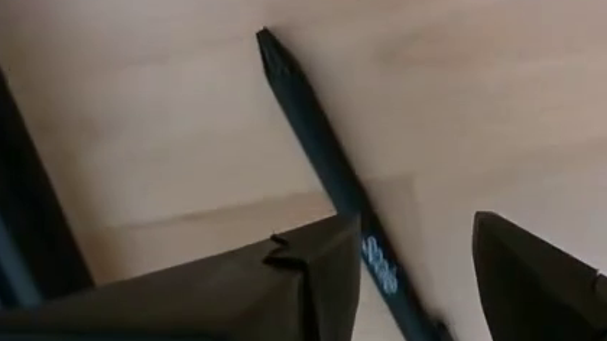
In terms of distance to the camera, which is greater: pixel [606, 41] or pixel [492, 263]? pixel [606, 41]
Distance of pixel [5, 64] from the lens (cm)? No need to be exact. 14
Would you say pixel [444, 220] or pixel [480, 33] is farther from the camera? pixel [444, 220]
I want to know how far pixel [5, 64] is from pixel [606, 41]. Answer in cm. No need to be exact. 16
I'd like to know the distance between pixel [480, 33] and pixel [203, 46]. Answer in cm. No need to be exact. 7
